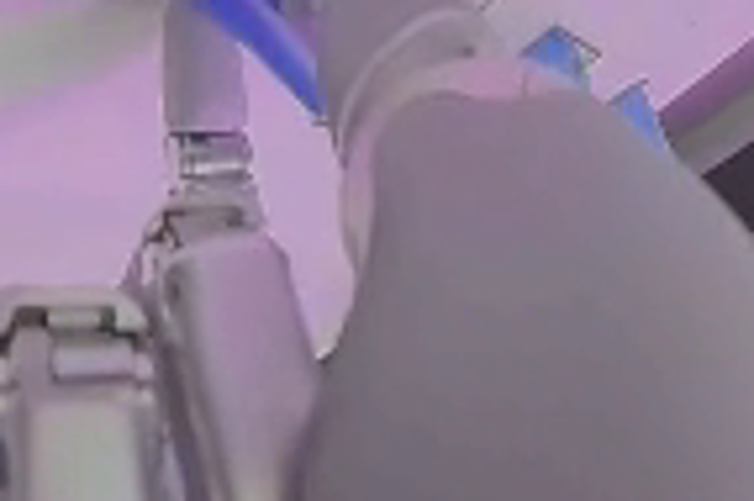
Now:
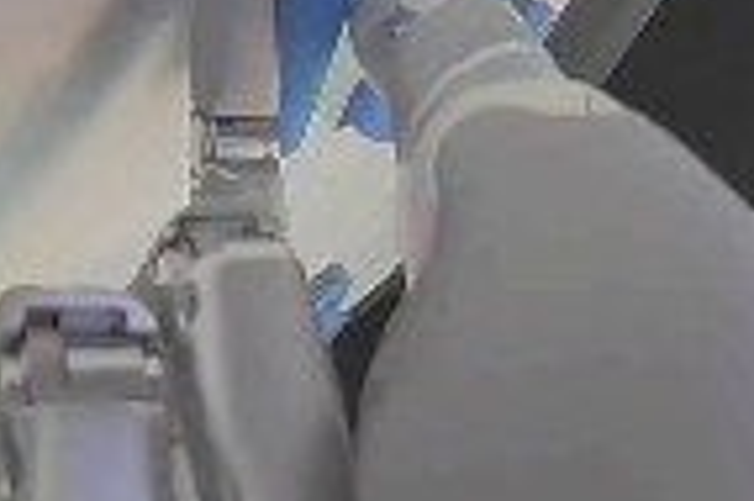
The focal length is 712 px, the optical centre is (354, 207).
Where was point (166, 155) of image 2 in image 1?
hidden
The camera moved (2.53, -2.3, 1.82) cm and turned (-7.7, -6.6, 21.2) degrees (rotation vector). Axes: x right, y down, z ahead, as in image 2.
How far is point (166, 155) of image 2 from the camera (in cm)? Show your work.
In image 1: hidden, so can't triangulate
Depth by eye ≈ 16.7 cm
